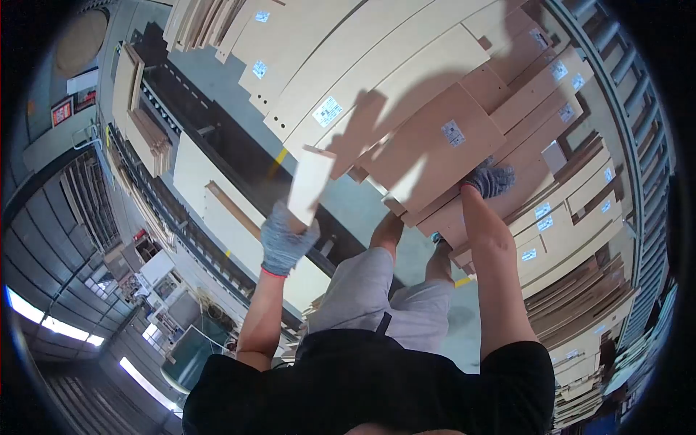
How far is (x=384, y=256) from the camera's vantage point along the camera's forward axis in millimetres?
750

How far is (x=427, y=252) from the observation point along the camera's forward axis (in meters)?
1.297

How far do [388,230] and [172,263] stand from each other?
3.927 meters

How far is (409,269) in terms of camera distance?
139.6 cm

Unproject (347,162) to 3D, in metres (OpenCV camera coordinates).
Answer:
(0.010, -0.142, 0.489)

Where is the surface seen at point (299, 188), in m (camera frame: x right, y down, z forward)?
(-0.071, -0.060, 0.351)

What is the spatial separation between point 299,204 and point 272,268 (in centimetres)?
13.8

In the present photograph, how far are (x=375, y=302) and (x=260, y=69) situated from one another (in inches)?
28.29

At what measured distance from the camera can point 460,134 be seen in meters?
0.448

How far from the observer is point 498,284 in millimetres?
262

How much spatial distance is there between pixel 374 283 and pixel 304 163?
0.435m

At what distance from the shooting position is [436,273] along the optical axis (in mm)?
909

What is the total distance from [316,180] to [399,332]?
452 mm

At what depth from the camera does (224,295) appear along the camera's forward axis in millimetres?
2157

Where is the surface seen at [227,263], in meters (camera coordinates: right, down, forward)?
(-1.342, 0.438, 2.309)

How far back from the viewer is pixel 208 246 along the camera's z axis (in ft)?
7.750

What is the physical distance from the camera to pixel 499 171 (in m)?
0.487
